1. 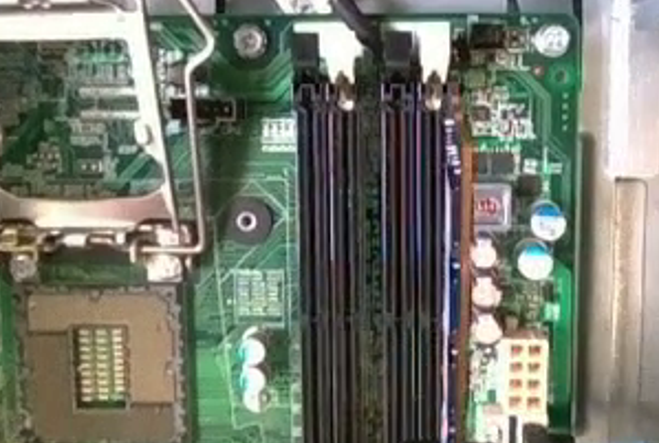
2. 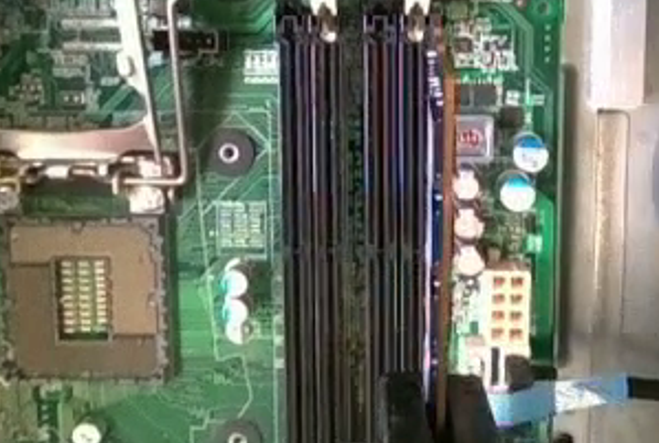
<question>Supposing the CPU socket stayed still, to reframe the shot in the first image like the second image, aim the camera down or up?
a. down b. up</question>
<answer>a.</answer>
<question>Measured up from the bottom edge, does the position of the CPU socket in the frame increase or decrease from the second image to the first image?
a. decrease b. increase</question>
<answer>a.</answer>
